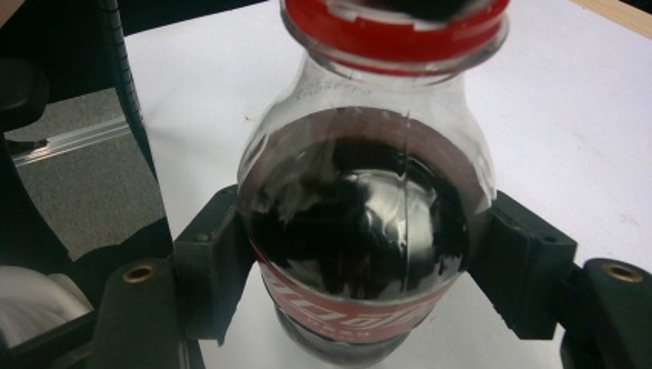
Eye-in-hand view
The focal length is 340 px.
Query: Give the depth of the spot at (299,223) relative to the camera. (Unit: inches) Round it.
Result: 3
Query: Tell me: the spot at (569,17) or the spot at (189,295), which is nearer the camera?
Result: spot at (189,295)
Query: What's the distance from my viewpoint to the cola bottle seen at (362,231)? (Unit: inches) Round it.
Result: 3
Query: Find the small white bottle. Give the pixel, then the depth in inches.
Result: Small white bottle not visible
